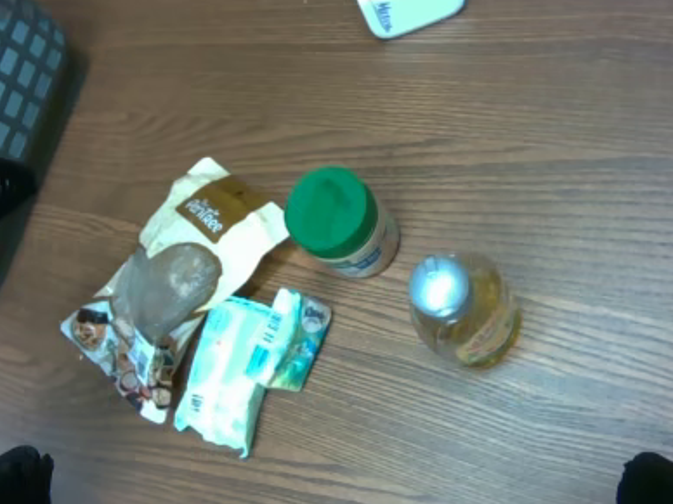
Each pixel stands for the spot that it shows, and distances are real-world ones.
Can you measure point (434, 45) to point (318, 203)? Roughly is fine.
Just about 211 mm.
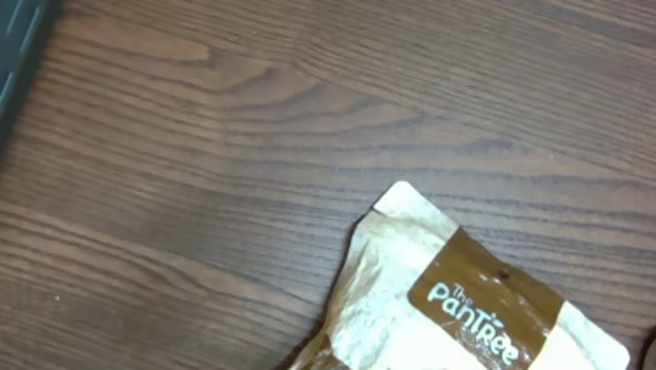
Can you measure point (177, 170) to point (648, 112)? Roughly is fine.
Just about 285 mm.
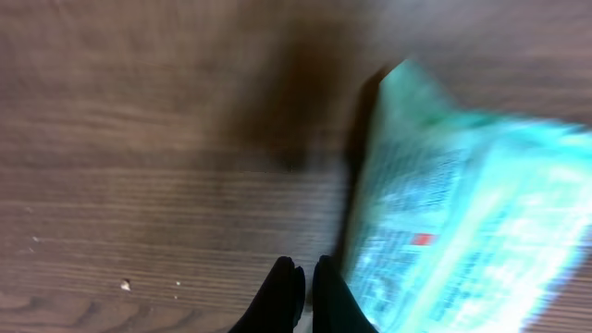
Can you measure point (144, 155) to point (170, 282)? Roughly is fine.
Just about 72 mm.
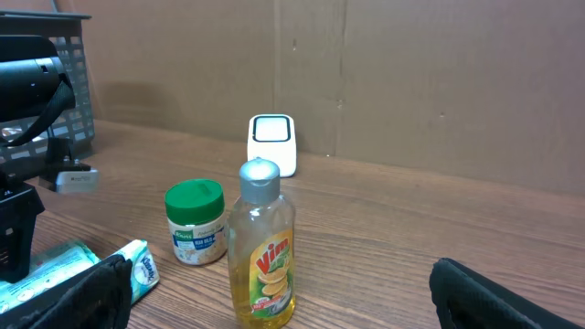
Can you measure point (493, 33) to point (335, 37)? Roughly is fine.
Just about 256 mm.
